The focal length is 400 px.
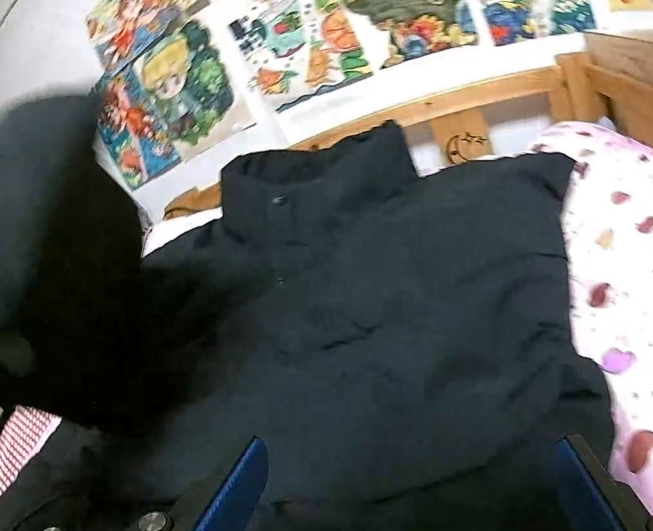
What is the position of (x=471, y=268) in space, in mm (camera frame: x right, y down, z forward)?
(88, 0, 235)

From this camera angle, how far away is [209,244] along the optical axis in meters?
0.466

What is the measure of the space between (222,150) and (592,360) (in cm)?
104.4

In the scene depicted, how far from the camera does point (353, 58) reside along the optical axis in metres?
0.845

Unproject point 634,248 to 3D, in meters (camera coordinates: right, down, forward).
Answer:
(0.208, -0.021, 0.217)

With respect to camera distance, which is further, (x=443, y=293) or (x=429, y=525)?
(x=443, y=293)

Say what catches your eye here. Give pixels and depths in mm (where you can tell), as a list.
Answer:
- red checked cover (8, 453)
- dark padded jacket (397, 309): 247 mm
- wooden headboard (468, 102): 785 mm

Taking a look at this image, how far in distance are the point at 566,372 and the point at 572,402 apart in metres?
0.017

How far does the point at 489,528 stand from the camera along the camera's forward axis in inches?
5.31

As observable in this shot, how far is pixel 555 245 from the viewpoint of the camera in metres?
0.229

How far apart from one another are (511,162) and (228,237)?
0.318 meters

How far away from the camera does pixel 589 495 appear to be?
0.067 m

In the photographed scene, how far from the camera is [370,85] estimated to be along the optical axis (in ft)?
2.872

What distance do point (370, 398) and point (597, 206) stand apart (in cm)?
23.4

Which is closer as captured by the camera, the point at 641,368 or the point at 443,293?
the point at 641,368

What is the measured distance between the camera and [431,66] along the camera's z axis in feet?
2.670

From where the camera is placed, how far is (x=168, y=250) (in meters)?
0.472

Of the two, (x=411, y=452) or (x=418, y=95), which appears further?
(x=418, y=95)
